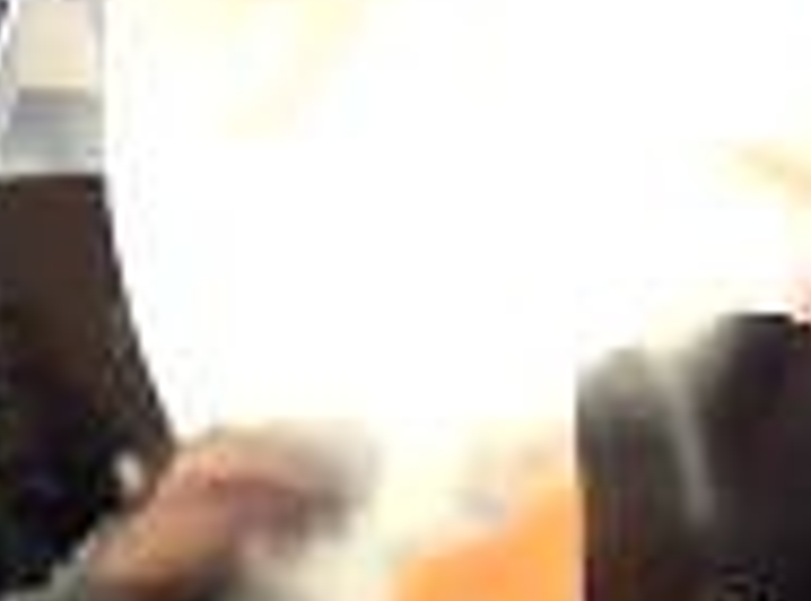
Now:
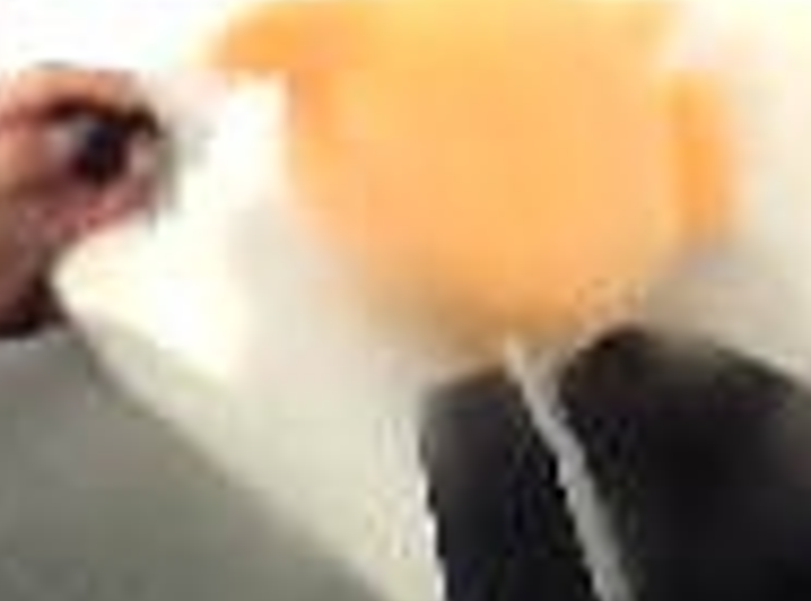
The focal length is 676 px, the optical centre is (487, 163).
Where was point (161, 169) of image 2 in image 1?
[336, 501]
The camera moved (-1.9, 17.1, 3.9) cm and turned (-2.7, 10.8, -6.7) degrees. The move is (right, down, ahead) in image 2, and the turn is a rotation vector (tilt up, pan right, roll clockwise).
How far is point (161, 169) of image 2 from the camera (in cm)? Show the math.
Match in image 1: (336, 501)
Lens distortion: too large to triangulate
Estimated depth ≈ 32.7 cm
